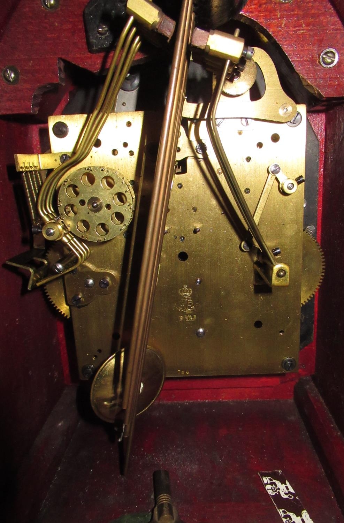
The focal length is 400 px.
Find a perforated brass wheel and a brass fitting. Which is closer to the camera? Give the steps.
Perforated brass wheel: pixel (96, 203), depth ≈ 24.3 cm
Brass fitting: pixel (221, 45), depth ≈ 20.4 cm
Depths: 20.4 < 24.3
Answer: brass fitting
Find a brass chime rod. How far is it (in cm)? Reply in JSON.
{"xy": [230, 171], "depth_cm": 23.1}
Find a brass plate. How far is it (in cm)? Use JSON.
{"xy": [221, 258], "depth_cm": 26.3}
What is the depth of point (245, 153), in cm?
25.1
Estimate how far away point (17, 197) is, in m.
0.26
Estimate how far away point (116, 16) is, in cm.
22.9
